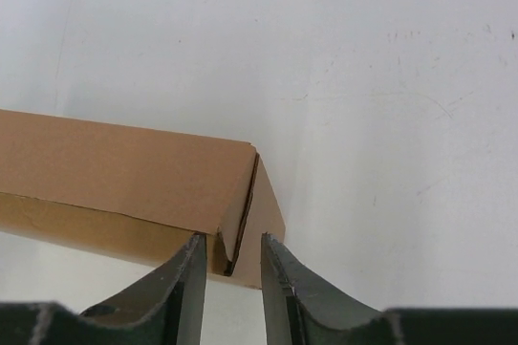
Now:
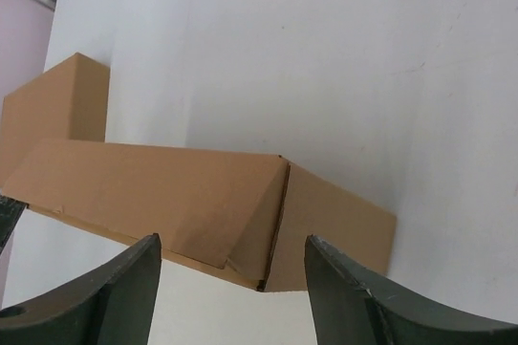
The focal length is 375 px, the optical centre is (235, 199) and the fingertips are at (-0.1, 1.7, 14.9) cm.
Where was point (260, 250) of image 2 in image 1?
[234, 230]
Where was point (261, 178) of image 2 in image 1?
[236, 159]
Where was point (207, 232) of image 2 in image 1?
[186, 203]
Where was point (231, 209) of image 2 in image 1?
[210, 184]
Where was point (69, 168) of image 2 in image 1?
out of view
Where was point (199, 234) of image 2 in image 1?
[176, 204]
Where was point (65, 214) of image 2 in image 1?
out of view
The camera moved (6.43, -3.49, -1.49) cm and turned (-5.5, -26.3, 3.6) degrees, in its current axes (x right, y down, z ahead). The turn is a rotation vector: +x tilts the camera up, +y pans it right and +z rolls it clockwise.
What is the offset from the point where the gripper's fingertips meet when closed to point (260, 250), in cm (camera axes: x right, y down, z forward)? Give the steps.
In image 1: (234, 230)
Lens distortion: small
Corrected for the turn = (234, 230) rotated by (5.5, 26.3, -3.6) degrees = (420, 189)
Disparity in x = 420 - 260 = 160 px
Pixels from centre = 420 - 235 = 185 px
Depth = (focal length * move right - pixels from centre * move ahead) / disparity = (375 * 6.43 - 185 * (-1.49)) / 160 = (2411.25 - (-275.65)) / 160 = 2686.9 / 160 = 16.8 cm
Right of the camera = (x - centre x) * depth / focal length = (260 - 235) * 16.8 / 375 = 1.1 cm
Down from the camera = (y - centre y) * depth / focal length = (250 - 199) * 16.8 / 375 = 2.3 cm
Offset = (right, down, depth) - fingertips = (1.1, 2.3, 16.8) - (-0.1, 1.7, 14.9) = (1.2, 0.6, 1.9) cm
If I closed now, would that point be between the fingertips? no
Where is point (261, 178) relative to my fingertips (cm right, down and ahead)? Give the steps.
In image 1: (236, 159)
Lens distortion: small
Corrected for the turn = (236, 159) rotated by (5.5, 26.3, -3.6) degrees = (419, 109)
Disparity in x = 419 - 261 = 158 px
Pixels from centre = 419 - 235 = 184 px
Depth = (focal length * move right - pixels from centre * move ahead) / disparity = (375 * 6.43 - 184 * (-1.49)) / 158 = (2411.25 - (-274.16)) / 158 = 2685.41 / 158 = 17.0 cm
Right of the camera = (x - centre x) * depth / focal length = (261 - 235) * 17.0 / 375 = 1.2 cm
Down from the camera = (y - centre y) * depth / focal length = (178 - 199) * 17.0 / 375 = -1.0 cm
Offset = (right, down, depth) - fingertips = (1.2, -1.0, 17.0) - (-0.1, 1.7, 14.9) = (1.3, -2.7, 2.1) cm
If I closed now, would that point be between the fingertips? no
